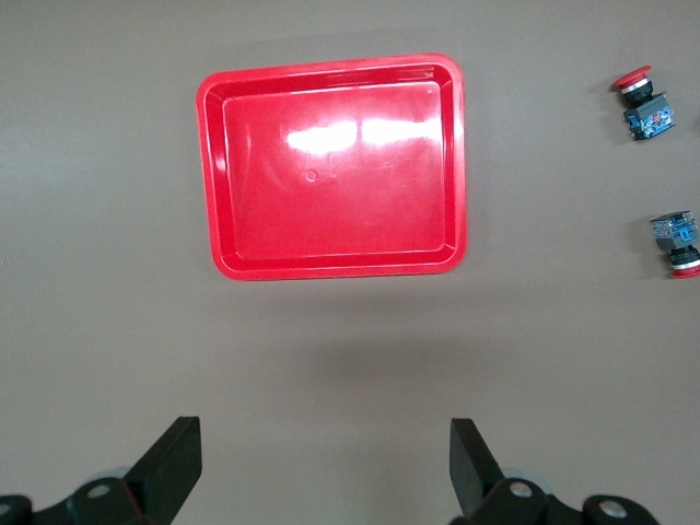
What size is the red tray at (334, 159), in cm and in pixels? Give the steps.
Real size ≈ 33.2 cm
Edge pixels: (203, 177), (464, 161)
Size in the image = √((464 − 203)² + (177 − 161)²) = 261 px
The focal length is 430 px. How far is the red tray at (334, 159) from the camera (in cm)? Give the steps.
Distance from the camera = focal length × real size ÷ size in the image = 430 × 33.2 ÷ 261 = 54.7 cm
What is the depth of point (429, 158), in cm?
54.2
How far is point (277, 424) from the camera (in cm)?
62.2
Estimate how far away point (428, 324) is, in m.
0.576
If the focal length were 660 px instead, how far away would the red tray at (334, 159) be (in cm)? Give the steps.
Distance from the camera = focal length × real size ÷ size in the image = 660 × 33.2 ÷ 261 = 84.0 cm
